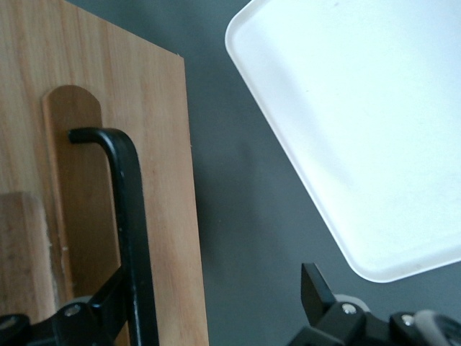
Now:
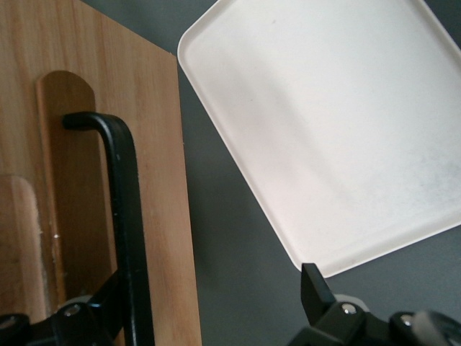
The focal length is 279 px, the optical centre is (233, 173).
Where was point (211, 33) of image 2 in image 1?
[263, 17]
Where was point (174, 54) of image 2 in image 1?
[221, 40]
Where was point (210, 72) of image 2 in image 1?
[261, 59]
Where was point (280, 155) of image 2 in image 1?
[338, 150]
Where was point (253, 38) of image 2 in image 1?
[311, 22]
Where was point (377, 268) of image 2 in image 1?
[445, 274]
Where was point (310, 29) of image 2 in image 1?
[379, 11]
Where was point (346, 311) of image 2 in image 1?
on the gripper
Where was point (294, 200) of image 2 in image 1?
[352, 198]
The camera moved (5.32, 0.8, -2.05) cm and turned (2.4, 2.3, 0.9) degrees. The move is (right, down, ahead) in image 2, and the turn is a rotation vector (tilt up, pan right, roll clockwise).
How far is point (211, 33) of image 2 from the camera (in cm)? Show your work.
In image 1: (263, 17)
Lens distortion: small
Corrected for the turn = (263, 17) rotated by (-2.4, -2.3, -0.9) degrees = (249, 32)
Parallax in x = 249 - 211 = 38 px
Pixels from centre = 249 - 233 = 16 px
Depth = (focal length × move right - pixels from centre × move ahead) / parallax = (279 × 5.32 - 16 × (-2.05)) / 38 = (1484.28 - (-32.8)) / 38 = 1517.08 / 38 = 39.9 cm
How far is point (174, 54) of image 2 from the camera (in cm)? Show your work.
In image 1: (221, 40)
Lens distortion: small
Corrected for the turn = (221, 40) rotated by (-2.4, -2.3, -0.9) degrees = (208, 54)
Parallax in x = 208 - 174 = 34 px
Pixels from centre = 208 - 233 = -25 px
Depth = (focal length × move right - pixels from centre × move ahead) / parallax = (279 × 5.32 - (-25) × (-2.05)) / 34 = (1484.28 - 51.25) / 34 = 1433.03 / 34 = 42.1 cm
